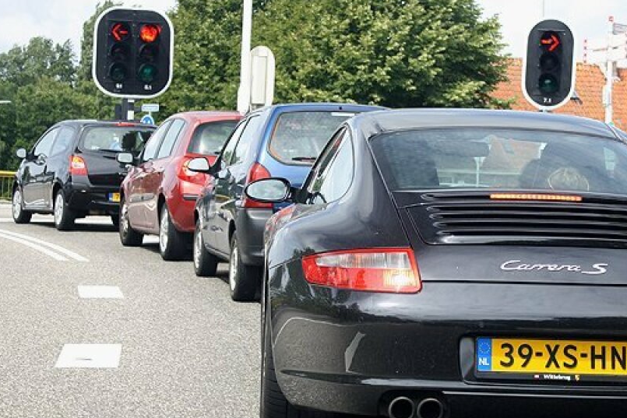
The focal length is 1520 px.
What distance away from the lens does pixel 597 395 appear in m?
5.11

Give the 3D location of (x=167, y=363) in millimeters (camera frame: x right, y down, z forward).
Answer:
(-806, 854, 8419)

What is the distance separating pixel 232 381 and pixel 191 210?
7.81 m

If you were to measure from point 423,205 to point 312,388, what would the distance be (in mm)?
790

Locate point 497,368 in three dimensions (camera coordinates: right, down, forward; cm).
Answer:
(62, 54, 515)

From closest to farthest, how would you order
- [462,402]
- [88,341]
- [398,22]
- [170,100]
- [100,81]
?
[462,402], [88,341], [100,81], [398,22], [170,100]

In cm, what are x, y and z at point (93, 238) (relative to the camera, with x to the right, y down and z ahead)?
(-293, 39, 2041)

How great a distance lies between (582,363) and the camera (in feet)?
16.9

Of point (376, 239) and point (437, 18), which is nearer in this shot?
point (376, 239)

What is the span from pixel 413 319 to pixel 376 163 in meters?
1.01

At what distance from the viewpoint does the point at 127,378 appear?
25.8 feet

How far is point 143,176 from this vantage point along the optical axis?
16976 millimetres

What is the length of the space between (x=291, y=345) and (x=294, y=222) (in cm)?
74

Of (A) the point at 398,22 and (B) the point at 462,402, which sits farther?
(A) the point at 398,22

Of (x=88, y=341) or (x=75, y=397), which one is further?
(x=88, y=341)

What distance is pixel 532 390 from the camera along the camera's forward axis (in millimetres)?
5116

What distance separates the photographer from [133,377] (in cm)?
788

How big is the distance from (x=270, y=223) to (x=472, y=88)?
42179 millimetres

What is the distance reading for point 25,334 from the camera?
31.7ft

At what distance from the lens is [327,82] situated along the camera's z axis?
1983 inches

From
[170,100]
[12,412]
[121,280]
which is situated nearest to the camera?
[12,412]

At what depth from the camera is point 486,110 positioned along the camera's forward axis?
22.1 feet

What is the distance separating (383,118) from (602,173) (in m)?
1.08
